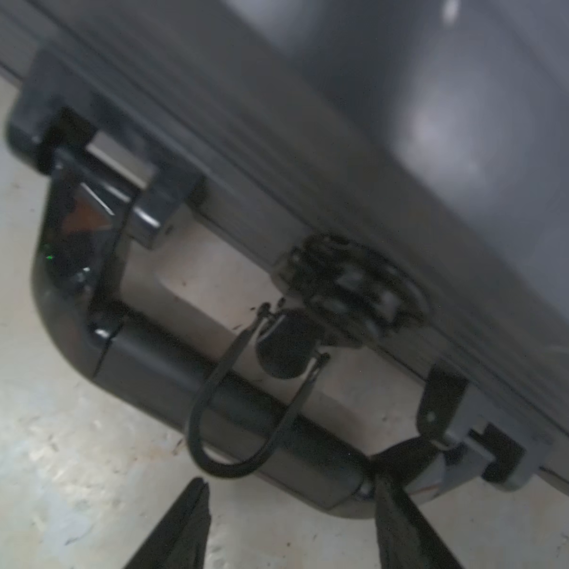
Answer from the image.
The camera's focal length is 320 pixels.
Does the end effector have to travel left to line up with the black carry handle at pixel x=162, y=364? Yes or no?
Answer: Yes
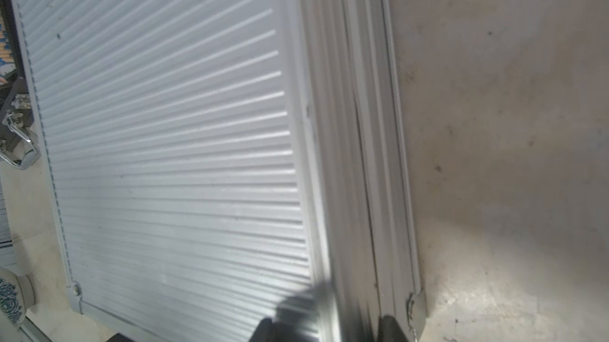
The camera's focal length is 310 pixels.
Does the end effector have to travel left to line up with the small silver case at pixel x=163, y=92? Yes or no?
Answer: Yes
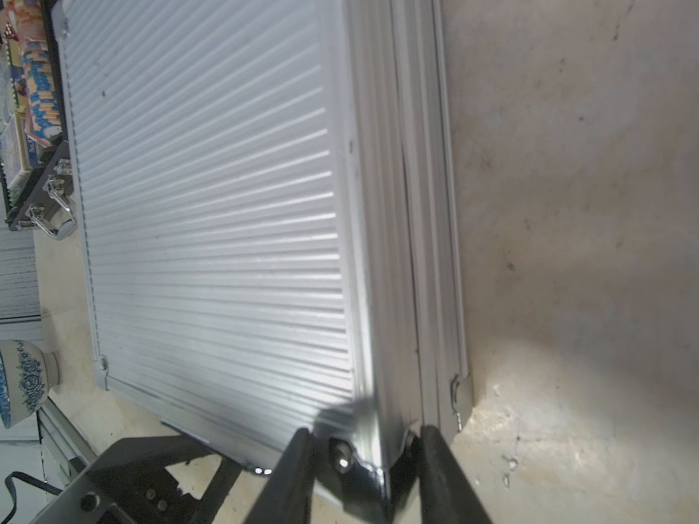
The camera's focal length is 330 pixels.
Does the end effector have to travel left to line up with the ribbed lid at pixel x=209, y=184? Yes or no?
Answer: Yes
